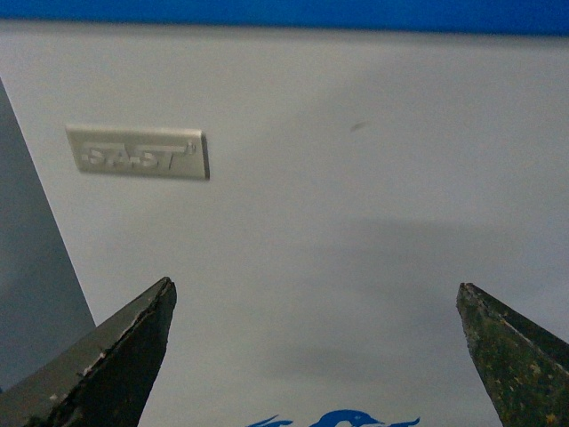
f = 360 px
<question>From the spot at pixel (109, 189), how far is the silver brand badge at (138, 154)? Answer in a sentence.</question>
<answer>Between the spot at pixel (109, 189) and the silver brand badge at (138, 154), the distance is 3.4 centimetres.</answer>
<question>From the spot at pixel (358, 302), how far is the spot at pixel (250, 391)? Answer in a sentence.</question>
<answer>Between the spot at pixel (358, 302) and the spot at pixel (250, 391), the distance is 13.3 centimetres.</answer>
<question>From the spot at pixel (478, 315), how far is the spot at pixel (251, 47)? Answer in a sentence.</question>
<answer>Between the spot at pixel (478, 315) and the spot at pixel (251, 47), the distance is 15.5 centimetres.</answer>
<question>From the spot at pixel (204, 189), how far is the spot at pixel (485, 313)? Answer in a sentence.</question>
<answer>Between the spot at pixel (204, 189) and the spot at pixel (485, 313), the distance is 16.8 centimetres.</answer>
<question>camera to the spot at pixel (485, 313) distance pls
Answer in a sentence.</question>
<answer>The range from the camera to the spot at pixel (485, 313) is 8.8 centimetres.</answer>
<question>Is the silver brand badge at (138, 154) nearer the camera than the spot at pixel (250, 391) is? Write 1 for yes and 0 for no.</question>
<answer>1</answer>
<question>Checking: how far is the spot at pixel (204, 189) from my camera right now? Answer in a sentence.</question>
<answer>The picture puts the spot at pixel (204, 189) at a depth of 21.7 centimetres.</answer>
